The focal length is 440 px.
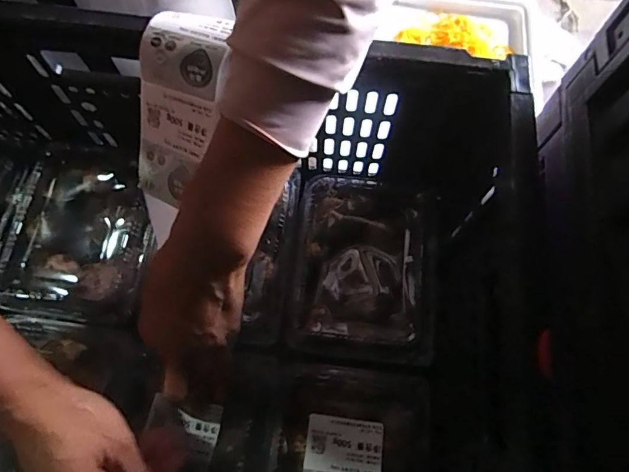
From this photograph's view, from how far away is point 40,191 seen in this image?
1.413ft

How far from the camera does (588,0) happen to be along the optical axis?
1426 millimetres

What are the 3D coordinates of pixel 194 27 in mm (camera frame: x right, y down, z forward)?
(-82, -142, 301)

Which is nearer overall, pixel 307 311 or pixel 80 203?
pixel 307 311

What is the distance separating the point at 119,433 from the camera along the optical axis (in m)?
0.278

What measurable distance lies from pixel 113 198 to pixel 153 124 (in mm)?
153

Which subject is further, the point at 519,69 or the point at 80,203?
the point at 80,203

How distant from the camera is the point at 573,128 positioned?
273 mm

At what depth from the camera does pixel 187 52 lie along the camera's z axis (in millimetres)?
298

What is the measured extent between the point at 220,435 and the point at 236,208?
205mm

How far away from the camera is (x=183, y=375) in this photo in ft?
1.057

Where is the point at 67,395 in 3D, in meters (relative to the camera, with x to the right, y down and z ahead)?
(-0.154, 0.099, 0.276)

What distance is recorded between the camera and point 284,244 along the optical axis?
41.9cm

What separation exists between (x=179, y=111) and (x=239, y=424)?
24.9 cm

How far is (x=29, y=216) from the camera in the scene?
0.423 m

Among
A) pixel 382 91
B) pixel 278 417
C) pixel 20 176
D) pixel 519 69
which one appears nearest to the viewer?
pixel 519 69

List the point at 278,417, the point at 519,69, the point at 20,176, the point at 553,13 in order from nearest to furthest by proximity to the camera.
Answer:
the point at 519,69, the point at 278,417, the point at 20,176, the point at 553,13

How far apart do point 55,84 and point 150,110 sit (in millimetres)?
109

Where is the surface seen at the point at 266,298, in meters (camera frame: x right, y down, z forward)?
(-0.043, 0.056, 0.399)

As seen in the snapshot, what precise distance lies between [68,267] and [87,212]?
0.197 ft

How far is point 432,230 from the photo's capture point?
40.9 centimetres

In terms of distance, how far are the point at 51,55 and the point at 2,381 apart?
0.788 feet

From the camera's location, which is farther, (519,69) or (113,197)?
(113,197)
